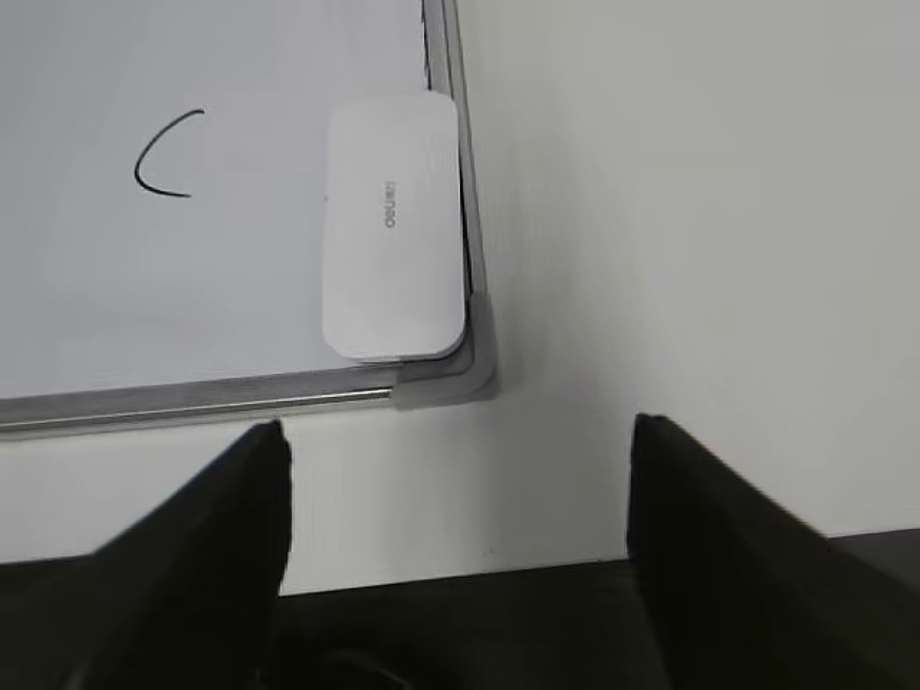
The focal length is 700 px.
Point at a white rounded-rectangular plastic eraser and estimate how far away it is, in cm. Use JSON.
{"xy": [394, 291], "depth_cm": 30.4}
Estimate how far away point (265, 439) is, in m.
0.108
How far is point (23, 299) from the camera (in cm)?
34.0
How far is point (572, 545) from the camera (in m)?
0.293
